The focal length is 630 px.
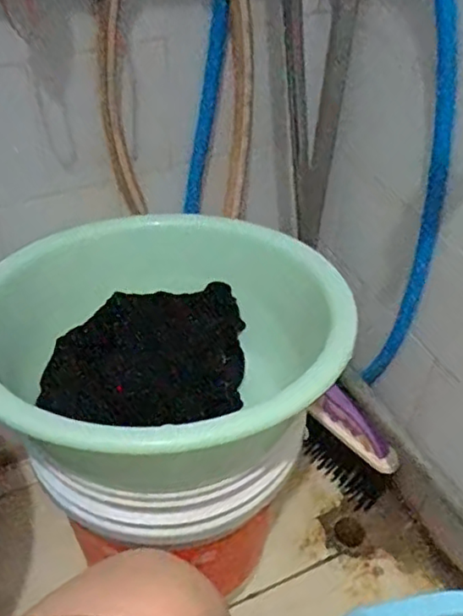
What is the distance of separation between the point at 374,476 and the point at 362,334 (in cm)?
24.1

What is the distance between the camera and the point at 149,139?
0.749m

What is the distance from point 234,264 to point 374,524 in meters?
0.469

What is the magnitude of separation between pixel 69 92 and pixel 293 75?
25.2 cm

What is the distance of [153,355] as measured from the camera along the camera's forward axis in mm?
683

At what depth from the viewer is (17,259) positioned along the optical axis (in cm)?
65.3

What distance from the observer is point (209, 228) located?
2.426 ft

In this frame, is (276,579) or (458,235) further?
(276,579)

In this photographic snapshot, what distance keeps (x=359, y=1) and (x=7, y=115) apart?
0.390m

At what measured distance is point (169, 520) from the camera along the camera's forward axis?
569 millimetres

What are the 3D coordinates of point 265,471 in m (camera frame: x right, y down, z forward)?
(0.032, 0.158, 0.595)

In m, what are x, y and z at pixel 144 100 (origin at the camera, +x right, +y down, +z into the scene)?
(-0.097, -0.227, 0.715)

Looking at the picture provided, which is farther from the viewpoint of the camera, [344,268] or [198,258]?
[344,268]

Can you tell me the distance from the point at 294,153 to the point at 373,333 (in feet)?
0.848

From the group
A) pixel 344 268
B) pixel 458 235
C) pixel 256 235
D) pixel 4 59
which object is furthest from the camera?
pixel 344 268

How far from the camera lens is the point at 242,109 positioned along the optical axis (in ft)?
2.455

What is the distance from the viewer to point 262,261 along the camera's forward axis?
2.468 feet

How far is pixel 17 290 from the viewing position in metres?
0.659

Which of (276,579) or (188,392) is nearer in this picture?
(188,392)

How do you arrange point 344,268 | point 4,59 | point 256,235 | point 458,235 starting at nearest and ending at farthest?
point 4,59, point 458,235, point 256,235, point 344,268

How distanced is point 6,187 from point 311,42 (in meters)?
0.376

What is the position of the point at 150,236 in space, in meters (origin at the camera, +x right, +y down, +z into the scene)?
(-0.093, -0.081, 0.724)

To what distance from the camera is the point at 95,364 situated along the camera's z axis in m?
0.649
